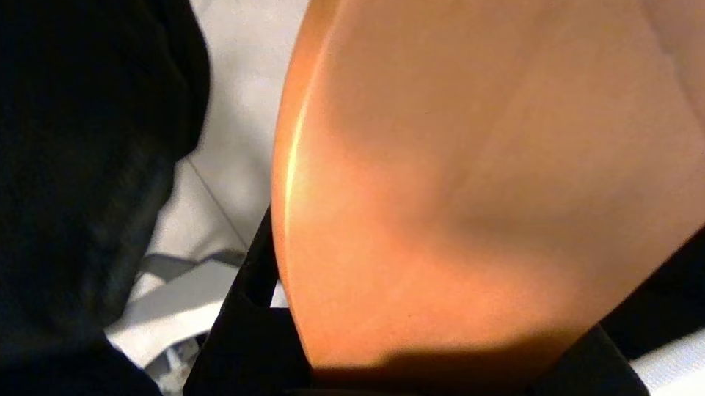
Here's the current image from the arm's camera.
(1) how far the surface at (232, 265) from the surface at (216, 162)
In centimetres, please. Leave out the unit.
Solution: 36
(2) Which is further off, the surface at (216, 162) or the surface at (221, 286)?
Solution: surface at (216, 162)
(3) Say the depth of the surface at (149, 352). In centimetres, please. Leave out the unit.
Solution: 63
(4) Please give distance of the surface at (232, 45) from the surface at (173, 331). In centimetres, please. Leave out the unit.
Solution: 52
(5) Assess if the surface at (232, 265) is at a larger distance from the camera than the surface at (232, 45).
Solution: no
(6) how far away is the surface at (188, 350) from the camera in this shot
In centimetres, please. Leave out the unit.
Solution: 63
(7) At what distance from the camera does the surface at (173, 331) appear in centimetres? Leave out the unit.
Solution: 61
